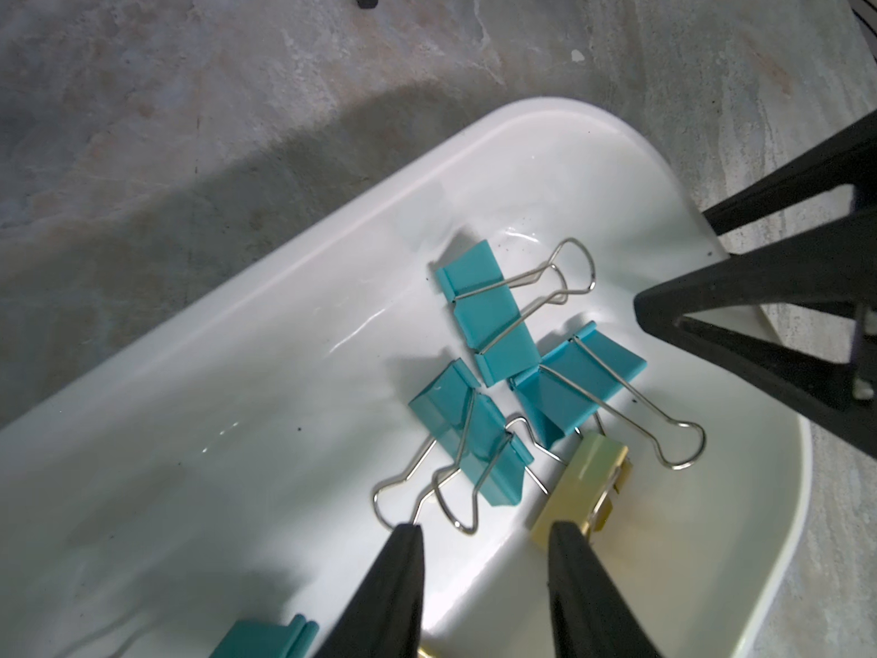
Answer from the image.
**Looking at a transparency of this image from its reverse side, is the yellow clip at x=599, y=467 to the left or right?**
left

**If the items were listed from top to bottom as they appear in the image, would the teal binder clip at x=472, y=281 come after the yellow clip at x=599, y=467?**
no

